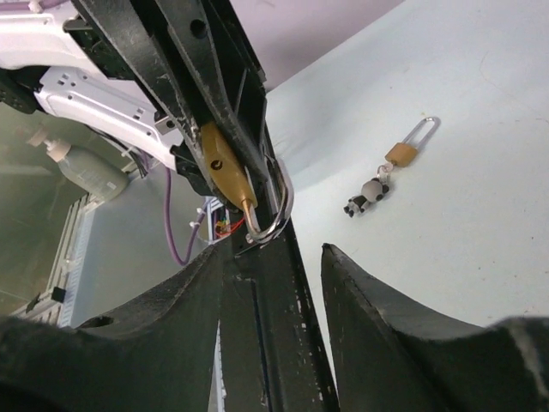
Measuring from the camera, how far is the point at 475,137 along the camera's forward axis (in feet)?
1.40

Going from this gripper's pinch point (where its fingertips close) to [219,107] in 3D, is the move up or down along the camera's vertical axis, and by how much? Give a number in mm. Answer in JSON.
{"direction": "up", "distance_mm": 65}

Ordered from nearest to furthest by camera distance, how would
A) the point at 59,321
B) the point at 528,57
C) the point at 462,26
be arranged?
the point at 528,57, the point at 462,26, the point at 59,321

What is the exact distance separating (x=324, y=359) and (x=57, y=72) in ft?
1.57

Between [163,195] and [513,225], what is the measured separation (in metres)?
0.60

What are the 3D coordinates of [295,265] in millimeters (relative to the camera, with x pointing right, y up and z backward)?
(27, -76, -473)

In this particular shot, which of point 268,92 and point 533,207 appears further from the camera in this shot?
point 268,92

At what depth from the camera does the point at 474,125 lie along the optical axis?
0.43m

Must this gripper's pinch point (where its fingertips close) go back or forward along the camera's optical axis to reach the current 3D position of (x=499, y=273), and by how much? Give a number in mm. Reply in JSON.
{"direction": "forward", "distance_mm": 188}

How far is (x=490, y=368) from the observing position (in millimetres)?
37

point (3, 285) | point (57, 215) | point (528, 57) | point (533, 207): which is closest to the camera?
point (533, 207)

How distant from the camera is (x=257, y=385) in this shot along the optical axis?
1.328ft

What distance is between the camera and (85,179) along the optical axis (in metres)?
0.79

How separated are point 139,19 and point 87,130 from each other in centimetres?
70.1

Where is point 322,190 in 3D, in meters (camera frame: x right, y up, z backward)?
(0.066, 0.021, -0.516)

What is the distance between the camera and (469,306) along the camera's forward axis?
33.7 cm

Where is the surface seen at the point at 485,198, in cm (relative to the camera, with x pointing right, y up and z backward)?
(21.8, 0.8, -38.1)

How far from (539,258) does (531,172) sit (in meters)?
0.09

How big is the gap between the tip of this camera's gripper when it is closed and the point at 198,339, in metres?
0.06

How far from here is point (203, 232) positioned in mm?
610

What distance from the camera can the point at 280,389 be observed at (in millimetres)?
391

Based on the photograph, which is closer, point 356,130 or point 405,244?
point 405,244

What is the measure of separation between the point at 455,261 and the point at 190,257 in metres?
0.39

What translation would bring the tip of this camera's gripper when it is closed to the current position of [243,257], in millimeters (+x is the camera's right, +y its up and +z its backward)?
(-43, -56, -373)

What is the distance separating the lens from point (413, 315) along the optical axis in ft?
0.25

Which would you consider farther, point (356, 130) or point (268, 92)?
point (268, 92)

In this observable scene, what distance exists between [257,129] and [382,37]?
0.52 m
